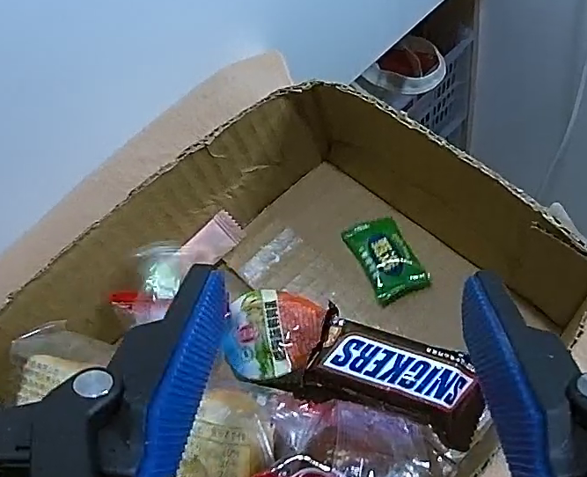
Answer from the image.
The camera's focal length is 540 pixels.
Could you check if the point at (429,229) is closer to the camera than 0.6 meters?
yes
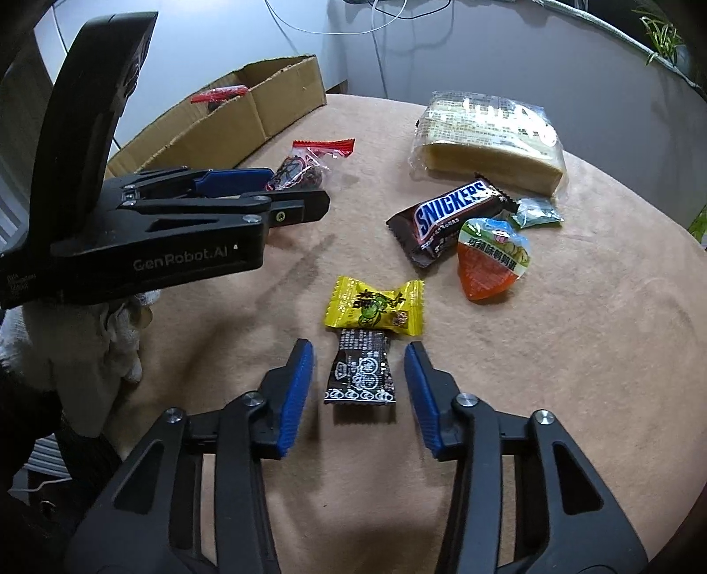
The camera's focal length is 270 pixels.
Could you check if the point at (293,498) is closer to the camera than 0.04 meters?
no
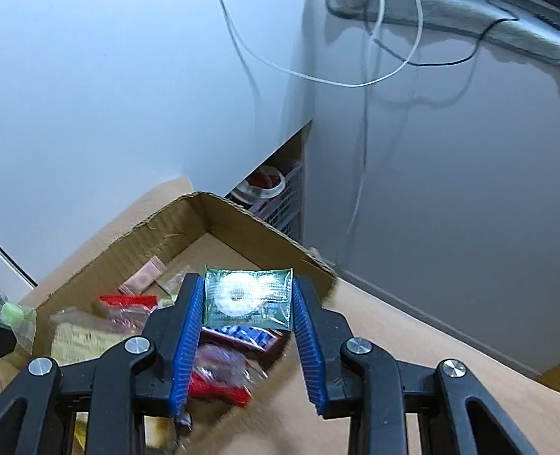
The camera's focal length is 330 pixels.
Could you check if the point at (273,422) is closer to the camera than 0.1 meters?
no
